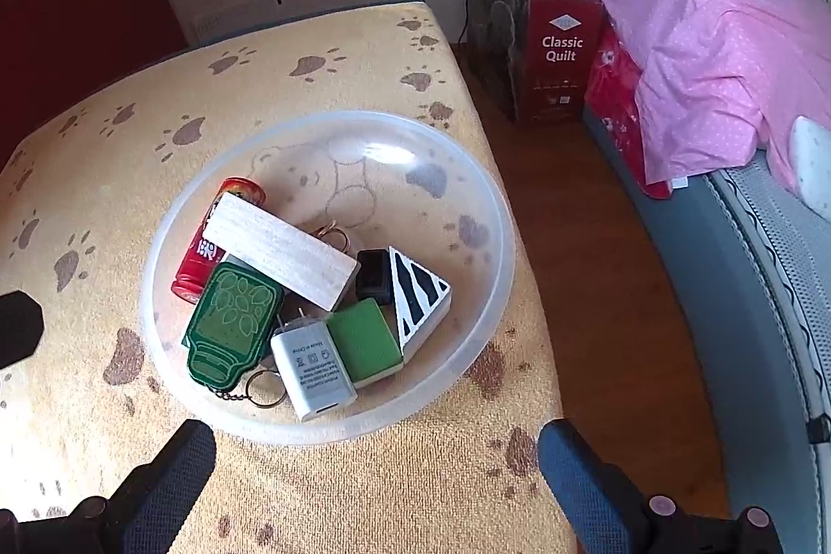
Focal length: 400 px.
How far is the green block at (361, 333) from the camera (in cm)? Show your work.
Real size: about 4.2 cm
Endpoints: (348, 306), (382, 378)
Size in pixels = sqrt((382 - 348)^2 + (378 - 306)^2) = 80 px
Distance = focal length * real size / size in pixels = 400 * 4.2 / 80 = 21.0 cm
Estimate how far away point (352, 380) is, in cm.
19.4
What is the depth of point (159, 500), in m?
0.07
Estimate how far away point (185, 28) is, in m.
1.25
